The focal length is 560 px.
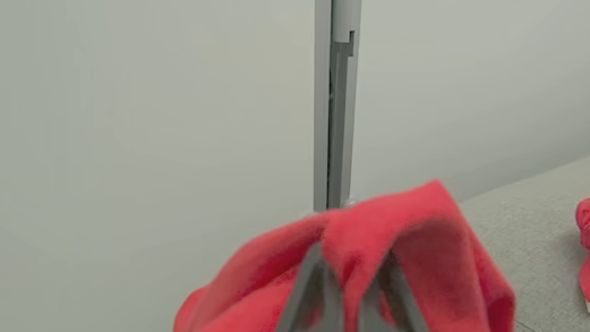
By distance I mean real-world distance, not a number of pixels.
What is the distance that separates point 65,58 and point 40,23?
0.037m

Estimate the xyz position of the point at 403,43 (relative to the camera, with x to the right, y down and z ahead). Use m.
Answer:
(0.161, -0.180, 0.820)

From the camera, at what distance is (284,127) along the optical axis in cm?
75.2

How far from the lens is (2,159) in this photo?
1.876 feet

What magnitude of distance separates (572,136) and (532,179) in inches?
23.36

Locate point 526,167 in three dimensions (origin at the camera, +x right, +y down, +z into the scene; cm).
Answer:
(48.9, 0.1, 112.8)

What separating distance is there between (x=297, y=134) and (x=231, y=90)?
0.120m

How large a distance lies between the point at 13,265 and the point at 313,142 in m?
0.394

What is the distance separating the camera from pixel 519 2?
0.925 meters

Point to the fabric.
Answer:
(456,304)

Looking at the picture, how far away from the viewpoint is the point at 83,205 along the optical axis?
2.069 feet

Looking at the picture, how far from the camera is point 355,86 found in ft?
2.614

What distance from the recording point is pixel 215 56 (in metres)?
0.664

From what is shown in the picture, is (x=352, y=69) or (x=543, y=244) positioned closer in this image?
(x=543, y=244)

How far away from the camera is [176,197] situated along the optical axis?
0.692 meters

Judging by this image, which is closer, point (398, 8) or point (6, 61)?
point (6, 61)

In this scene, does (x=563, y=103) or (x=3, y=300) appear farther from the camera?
(x=563, y=103)

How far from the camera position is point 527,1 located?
3.078ft
